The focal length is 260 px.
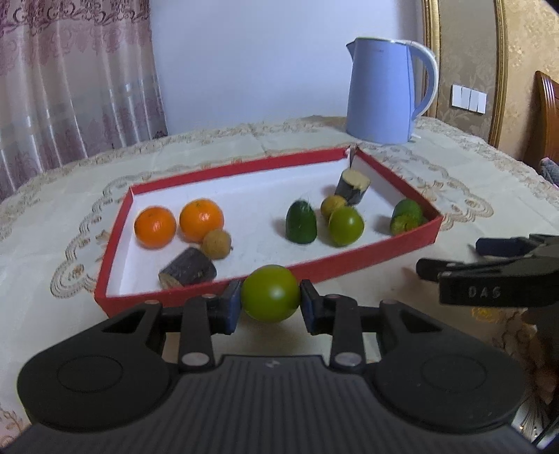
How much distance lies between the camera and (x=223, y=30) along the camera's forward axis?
0.905 m

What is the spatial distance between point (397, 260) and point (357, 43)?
1.491ft

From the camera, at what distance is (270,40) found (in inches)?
35.88

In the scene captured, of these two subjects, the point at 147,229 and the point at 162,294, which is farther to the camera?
the point at 147,229

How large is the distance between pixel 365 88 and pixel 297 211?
0.382m

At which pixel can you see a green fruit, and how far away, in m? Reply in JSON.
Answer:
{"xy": [271, 293], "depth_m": 0.131}

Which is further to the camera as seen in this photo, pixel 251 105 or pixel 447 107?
pixel 251 105

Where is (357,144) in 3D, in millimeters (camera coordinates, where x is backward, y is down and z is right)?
(-473, -149, 163)

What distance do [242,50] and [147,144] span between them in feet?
2.337

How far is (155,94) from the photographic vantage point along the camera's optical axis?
1.116 meters

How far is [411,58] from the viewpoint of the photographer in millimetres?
401

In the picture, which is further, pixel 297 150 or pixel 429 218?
pixel 297 150

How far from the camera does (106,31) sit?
729 millimetres

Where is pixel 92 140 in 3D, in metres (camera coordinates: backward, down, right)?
(-0.794, -0.314, -0.697)

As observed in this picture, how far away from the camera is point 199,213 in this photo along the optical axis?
0.233 m

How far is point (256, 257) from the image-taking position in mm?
230

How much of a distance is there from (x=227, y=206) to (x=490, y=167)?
53.2 centimetres

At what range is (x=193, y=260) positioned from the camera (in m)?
0.183
